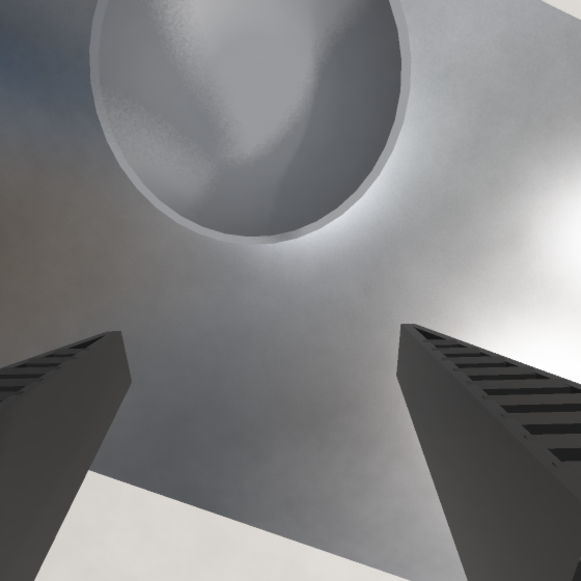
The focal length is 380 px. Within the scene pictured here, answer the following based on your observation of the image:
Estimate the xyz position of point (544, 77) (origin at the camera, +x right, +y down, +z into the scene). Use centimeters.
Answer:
(9.5, -8.0, 14.1)

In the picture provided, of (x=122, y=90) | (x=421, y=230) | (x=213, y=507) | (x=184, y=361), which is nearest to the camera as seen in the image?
(x=122, y=90)

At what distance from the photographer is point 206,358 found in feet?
0.608

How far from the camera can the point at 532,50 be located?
5.46 inches

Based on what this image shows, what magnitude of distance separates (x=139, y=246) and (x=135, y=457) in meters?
0.119

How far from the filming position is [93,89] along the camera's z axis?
12.5 cm

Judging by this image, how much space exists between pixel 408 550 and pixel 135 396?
0.588 ft

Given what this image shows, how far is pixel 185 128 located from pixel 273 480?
18.2 cm

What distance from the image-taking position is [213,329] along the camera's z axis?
0.591 feet

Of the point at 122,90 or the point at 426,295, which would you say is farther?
the point at 426,295

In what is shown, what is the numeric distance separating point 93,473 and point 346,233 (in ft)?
0.632

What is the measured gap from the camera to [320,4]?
0.424 ft

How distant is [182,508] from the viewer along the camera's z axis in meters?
0.218

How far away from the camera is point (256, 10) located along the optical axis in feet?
0.443

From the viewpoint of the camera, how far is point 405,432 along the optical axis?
19.4cm

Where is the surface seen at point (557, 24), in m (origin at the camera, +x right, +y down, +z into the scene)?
(0.097, -0.096, 0.136)

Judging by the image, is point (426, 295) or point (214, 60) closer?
point (214, 60)
